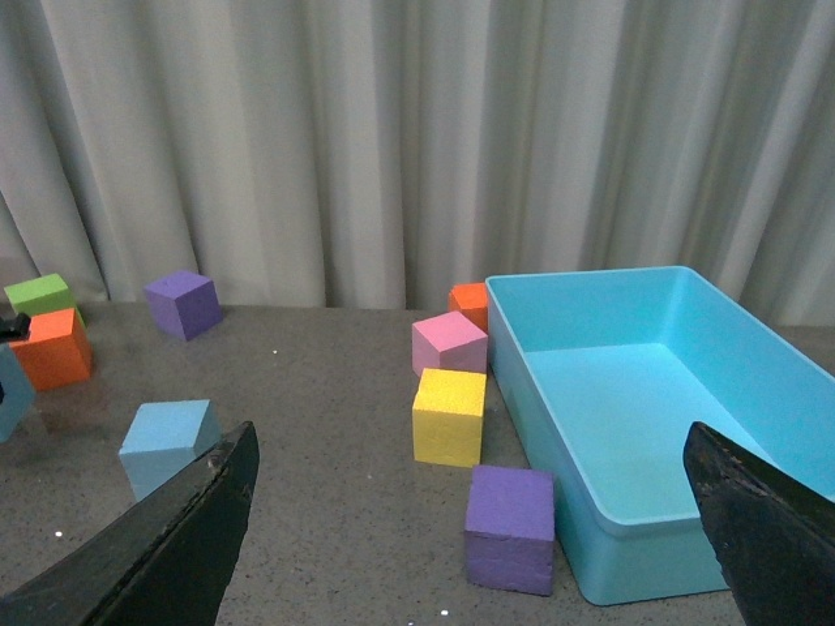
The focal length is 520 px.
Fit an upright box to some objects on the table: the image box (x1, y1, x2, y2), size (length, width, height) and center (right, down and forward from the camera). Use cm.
1. purple cube: [464, 466, 554, 596]; [6.0, 5.7, 6.0]; [6.6, 15.6, 36.5] cm
2. yellow cube: [412, 368, 487, 467]; [5.9, 5.1, 6.5]; [2.9, 9.7, 46.4] cm

